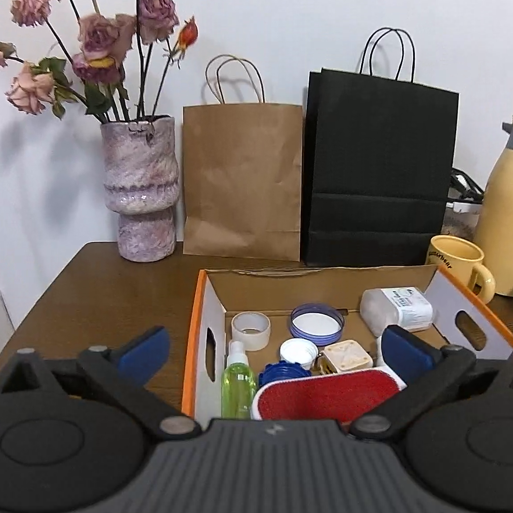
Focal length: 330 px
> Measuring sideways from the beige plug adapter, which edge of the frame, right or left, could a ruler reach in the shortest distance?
Right.
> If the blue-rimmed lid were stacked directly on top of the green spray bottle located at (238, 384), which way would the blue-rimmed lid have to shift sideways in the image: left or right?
Left.
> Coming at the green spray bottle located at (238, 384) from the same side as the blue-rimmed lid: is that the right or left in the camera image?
Right.
